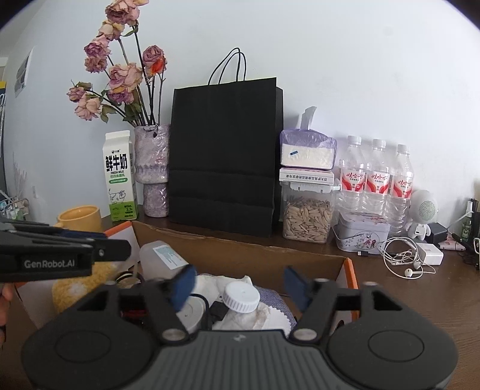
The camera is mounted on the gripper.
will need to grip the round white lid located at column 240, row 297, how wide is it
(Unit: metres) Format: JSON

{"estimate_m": 0.027}

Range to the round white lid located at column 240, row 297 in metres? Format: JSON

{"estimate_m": 0.162}

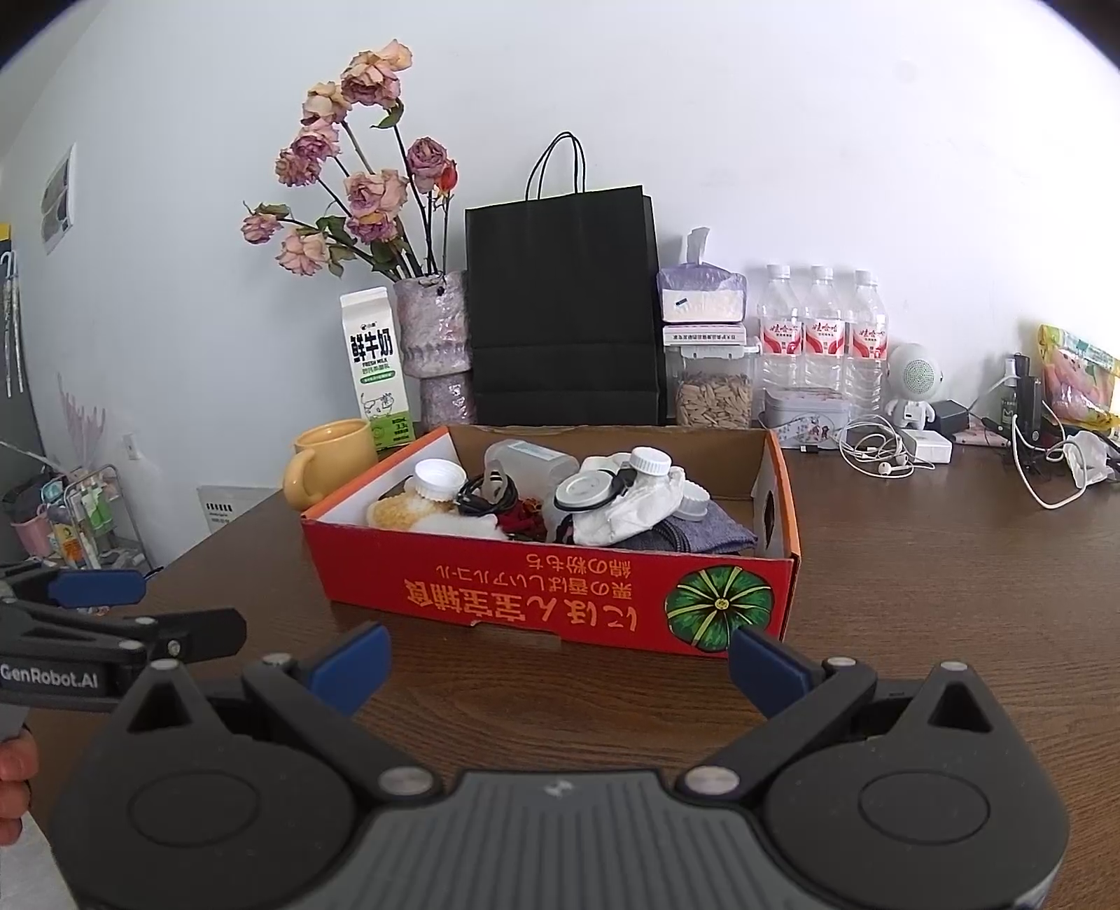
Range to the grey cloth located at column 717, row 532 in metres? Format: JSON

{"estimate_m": 0.339}

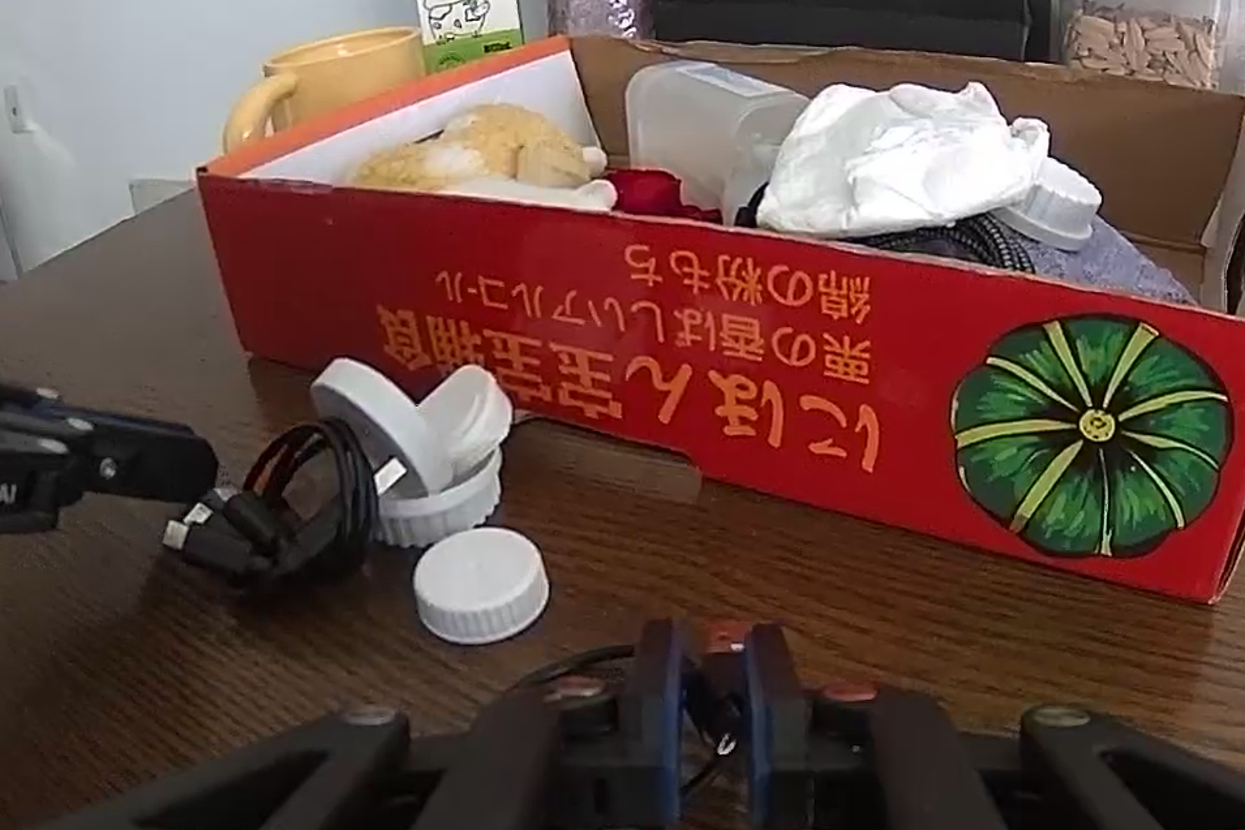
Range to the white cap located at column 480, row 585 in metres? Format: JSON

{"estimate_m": 0.202}

